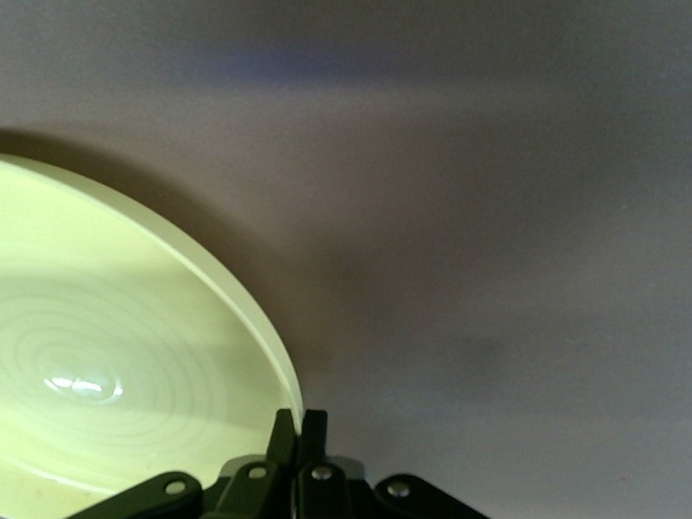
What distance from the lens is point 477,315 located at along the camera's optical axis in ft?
0.462

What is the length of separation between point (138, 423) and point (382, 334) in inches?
4.32

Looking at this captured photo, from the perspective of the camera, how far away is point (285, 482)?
12.2 centimetres

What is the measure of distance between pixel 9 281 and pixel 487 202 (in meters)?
0.151

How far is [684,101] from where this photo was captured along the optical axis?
104mm

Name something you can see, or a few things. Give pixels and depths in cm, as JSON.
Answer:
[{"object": "yellow plate", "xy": [79, 365], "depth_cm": 17.0}]

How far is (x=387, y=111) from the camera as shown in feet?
0.362

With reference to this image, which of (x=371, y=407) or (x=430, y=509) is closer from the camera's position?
(x=430, y=509)

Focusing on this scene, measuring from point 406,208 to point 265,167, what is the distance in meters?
0.038

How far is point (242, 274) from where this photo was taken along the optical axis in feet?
0.462

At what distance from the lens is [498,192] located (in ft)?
0.391

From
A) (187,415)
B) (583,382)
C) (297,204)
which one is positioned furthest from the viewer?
(187,415)

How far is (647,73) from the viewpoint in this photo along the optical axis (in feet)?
0.332

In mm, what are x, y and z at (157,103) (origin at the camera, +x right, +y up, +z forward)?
(-46, 38, 114)

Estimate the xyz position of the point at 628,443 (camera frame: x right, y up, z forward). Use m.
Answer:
(0.101, -0.066, 0.167)

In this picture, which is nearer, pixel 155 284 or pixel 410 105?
pixel 410 105

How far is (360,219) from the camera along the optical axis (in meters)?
0.127

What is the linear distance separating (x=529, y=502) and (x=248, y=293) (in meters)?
0.149
